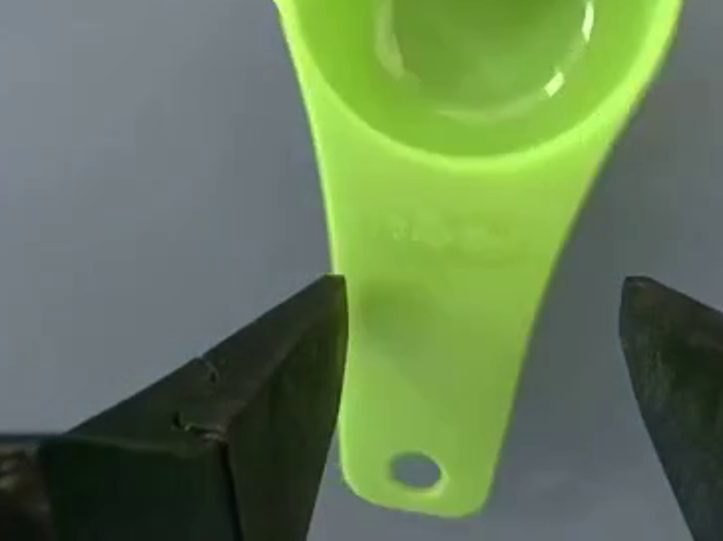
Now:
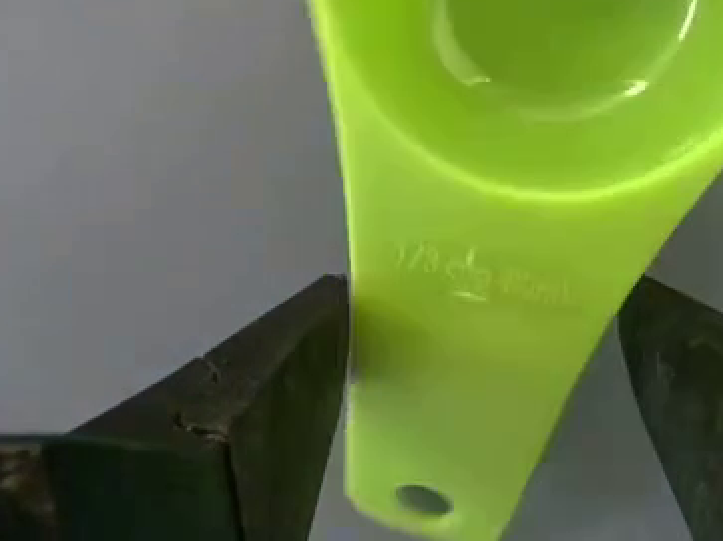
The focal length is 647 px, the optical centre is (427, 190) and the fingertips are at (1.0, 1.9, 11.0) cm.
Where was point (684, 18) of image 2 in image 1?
[584, 20]
